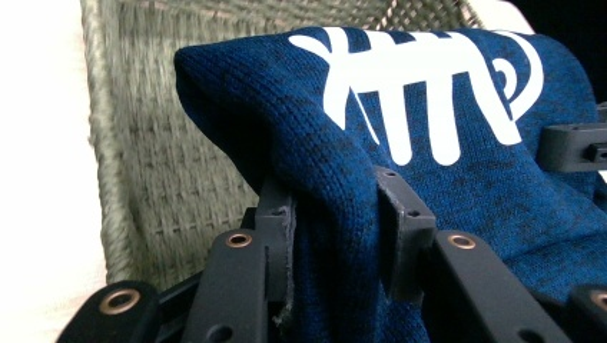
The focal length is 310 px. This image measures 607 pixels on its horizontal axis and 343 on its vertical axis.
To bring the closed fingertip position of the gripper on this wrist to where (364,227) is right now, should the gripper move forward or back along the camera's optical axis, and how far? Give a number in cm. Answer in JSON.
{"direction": "back", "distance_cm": 3.4}

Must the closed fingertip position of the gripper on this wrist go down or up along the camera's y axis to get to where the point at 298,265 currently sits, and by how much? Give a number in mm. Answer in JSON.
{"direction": "down", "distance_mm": 18}

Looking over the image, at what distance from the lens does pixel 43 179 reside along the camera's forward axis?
190mm

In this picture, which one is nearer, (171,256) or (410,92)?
(410,92)

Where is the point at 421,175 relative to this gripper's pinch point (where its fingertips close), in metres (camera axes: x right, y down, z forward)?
(0.039, -0.006, 0.013)

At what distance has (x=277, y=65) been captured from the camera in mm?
90

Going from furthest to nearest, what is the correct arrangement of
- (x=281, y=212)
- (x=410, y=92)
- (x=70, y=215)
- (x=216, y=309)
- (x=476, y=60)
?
(x=70, y=215)
(x=476, y=60)
(x=410, y=92)
(x=281, y=212)
(x=216, y=309)

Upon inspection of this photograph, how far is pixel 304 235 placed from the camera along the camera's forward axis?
87 millimetres

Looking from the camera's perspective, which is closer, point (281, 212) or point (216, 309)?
point (216, 309)

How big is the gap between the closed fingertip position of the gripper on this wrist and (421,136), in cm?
4.8

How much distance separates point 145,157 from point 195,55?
148 mm

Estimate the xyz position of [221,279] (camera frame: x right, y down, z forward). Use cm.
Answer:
(-1.6, 2.1, 6.0)

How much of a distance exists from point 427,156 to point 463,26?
18.3 cm

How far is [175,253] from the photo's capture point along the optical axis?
0.653 ft

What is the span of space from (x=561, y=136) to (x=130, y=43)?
11.39 inches

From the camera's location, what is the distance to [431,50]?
0.14 m

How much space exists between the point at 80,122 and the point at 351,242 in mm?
218

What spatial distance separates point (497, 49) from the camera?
0.16m

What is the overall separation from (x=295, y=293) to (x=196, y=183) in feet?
0.52

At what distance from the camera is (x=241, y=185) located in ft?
0.77

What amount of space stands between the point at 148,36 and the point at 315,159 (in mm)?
240

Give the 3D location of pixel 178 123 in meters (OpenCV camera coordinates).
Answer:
(-0.094, -0.036, 0.232)

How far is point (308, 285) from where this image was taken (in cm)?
8.6

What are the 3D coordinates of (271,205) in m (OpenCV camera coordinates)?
(-0.009, 0.009, 0.082)

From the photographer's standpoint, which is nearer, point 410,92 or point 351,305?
point 351,305

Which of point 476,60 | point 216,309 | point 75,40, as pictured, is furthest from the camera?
point 75,40

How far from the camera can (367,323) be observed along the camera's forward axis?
0.08 m
